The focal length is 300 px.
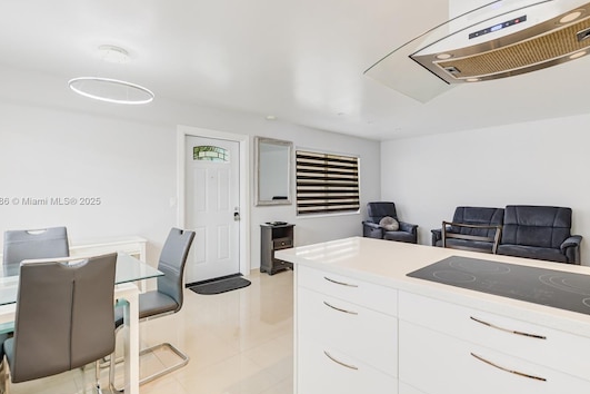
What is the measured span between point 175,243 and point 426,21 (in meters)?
2.52

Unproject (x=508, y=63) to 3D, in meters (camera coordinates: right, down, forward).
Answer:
(0.92, -0.57, 1.24)

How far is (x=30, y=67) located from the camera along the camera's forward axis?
3029 millimetres

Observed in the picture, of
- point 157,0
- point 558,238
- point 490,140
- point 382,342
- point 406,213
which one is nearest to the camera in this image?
point 382,342

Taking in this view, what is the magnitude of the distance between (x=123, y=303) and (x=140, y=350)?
0.84 metres

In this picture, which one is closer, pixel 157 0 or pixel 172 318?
pixel 157 0

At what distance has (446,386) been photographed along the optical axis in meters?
1.07

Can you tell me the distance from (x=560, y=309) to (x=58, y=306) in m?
2.02

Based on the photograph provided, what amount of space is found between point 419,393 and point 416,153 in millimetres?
5931

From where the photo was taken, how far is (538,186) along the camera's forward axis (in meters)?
4.76

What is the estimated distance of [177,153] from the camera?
3.98 metres

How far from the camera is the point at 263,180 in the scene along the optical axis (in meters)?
4.89

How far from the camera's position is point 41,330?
1.47 m

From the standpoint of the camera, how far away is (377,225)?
240 inches

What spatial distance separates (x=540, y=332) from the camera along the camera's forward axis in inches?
33.4

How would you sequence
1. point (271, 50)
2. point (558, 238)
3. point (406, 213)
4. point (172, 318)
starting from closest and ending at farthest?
point (271, 50) → point (172, 318) → point (558, 238) → point (406, 213)

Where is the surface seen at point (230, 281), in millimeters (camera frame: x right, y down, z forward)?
(-910, 1207, 4350)

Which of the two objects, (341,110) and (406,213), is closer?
(341,110)

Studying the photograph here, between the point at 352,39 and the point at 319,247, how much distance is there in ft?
5.35

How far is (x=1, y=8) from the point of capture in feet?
6.74

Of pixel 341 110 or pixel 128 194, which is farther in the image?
pixel 341 110

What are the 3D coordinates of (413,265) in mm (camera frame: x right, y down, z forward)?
(583, 334, 1423)

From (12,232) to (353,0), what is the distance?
3065 millimetres
